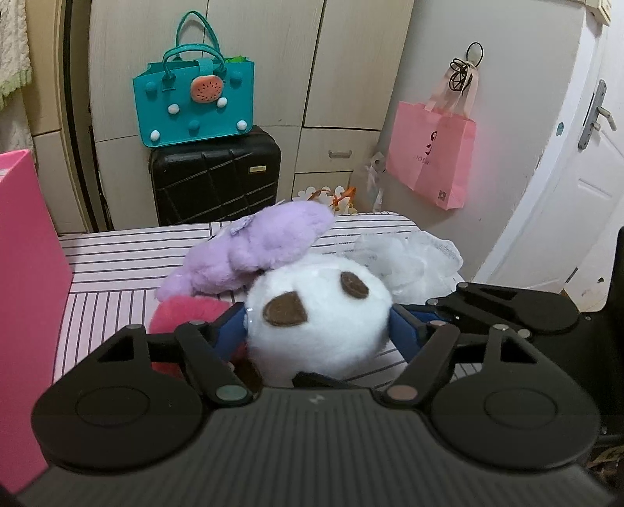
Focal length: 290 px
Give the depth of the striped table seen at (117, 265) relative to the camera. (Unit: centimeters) 19.3 centimeters
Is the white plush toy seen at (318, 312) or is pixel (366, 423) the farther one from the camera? The white plush toy seen at (318, 312)
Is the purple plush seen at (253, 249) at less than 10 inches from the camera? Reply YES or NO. YES
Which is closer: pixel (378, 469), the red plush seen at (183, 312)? Pixel (378, 469)
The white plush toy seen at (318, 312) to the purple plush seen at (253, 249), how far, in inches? 1.9 inches
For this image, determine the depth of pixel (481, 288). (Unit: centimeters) 16.0 centimeters
